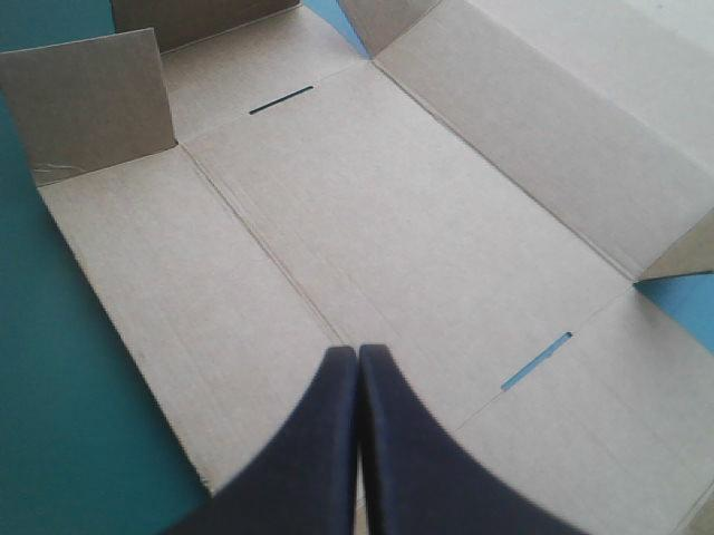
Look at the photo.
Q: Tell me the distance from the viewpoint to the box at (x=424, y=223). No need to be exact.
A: 378 millimeters
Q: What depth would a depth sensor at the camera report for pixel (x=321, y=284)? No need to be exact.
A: 344 millimeters
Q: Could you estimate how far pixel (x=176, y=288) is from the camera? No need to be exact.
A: 335 millimeters
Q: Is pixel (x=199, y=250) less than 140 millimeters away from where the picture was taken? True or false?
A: False
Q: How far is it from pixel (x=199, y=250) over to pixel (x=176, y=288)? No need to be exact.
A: 30 millimeters
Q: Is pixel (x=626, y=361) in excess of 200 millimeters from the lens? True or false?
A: True
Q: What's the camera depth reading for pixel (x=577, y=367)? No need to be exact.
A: 323 millimeters
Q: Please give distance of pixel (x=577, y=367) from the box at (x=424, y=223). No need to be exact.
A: 130 millimeters
